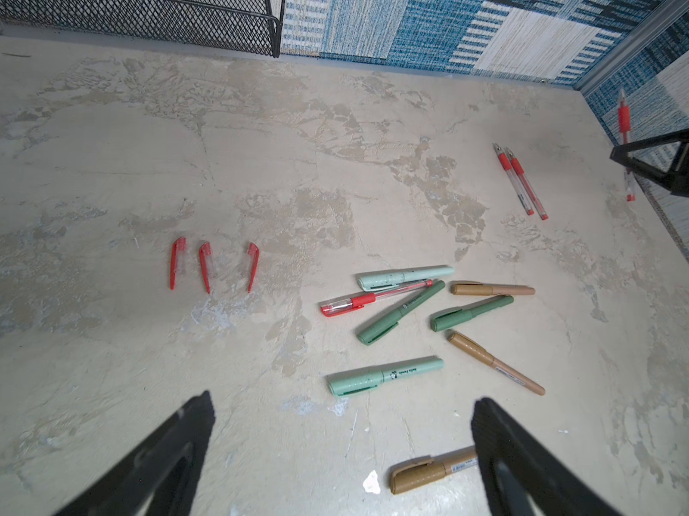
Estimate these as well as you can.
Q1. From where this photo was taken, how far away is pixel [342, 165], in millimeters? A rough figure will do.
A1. Approximately 404 mm

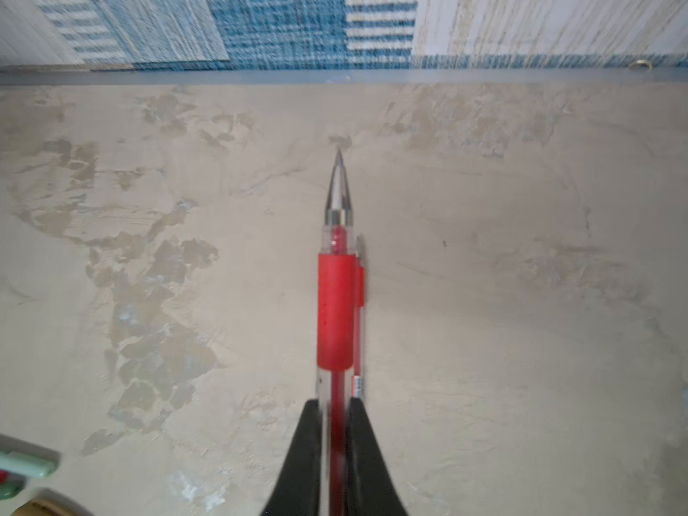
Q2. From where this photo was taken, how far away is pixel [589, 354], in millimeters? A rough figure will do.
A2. Approximately 211 mm

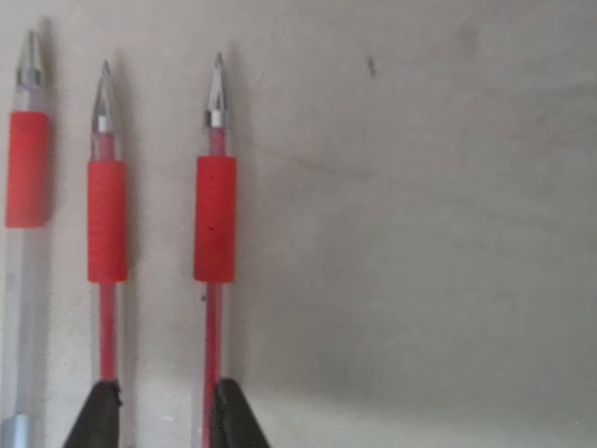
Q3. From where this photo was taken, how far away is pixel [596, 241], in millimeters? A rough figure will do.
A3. Approximately 141 mm

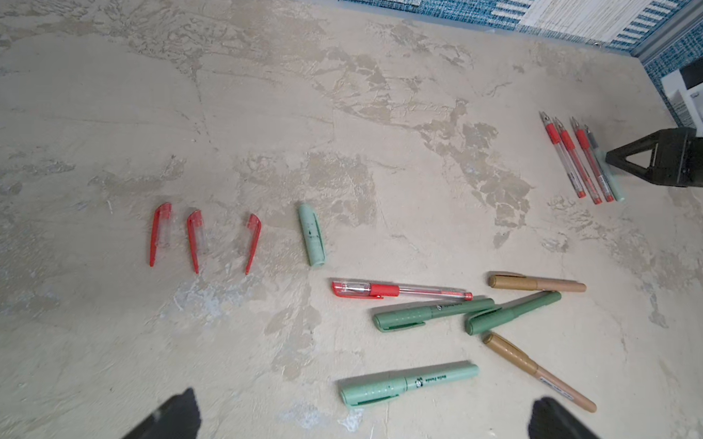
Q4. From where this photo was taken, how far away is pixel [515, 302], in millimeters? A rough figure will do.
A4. Approximately 380 mm

